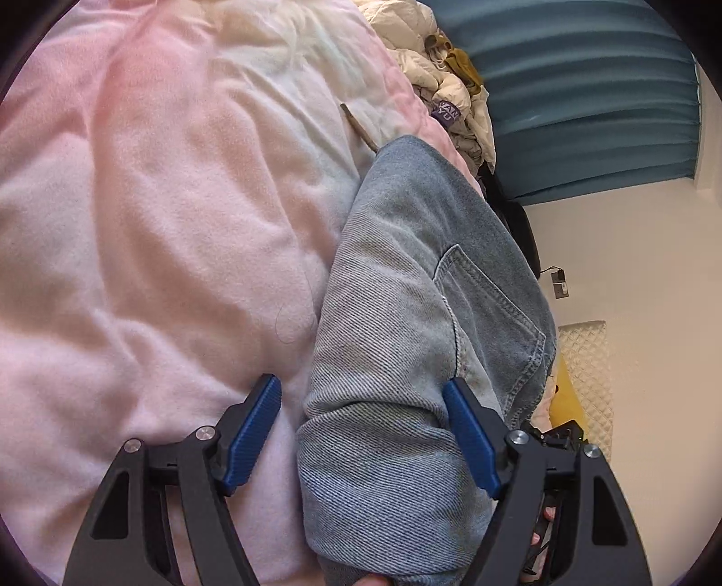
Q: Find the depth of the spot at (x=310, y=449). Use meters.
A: Roughly 0.093 m
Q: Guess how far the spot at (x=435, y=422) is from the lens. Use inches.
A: Roughly 3.9 in
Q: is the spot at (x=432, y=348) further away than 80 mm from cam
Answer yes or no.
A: Yes
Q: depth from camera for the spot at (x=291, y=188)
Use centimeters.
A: Roughly 12.8 cm
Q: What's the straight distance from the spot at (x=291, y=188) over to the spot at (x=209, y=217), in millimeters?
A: Roughly 52 mm
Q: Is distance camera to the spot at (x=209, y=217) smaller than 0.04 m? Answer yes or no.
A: No
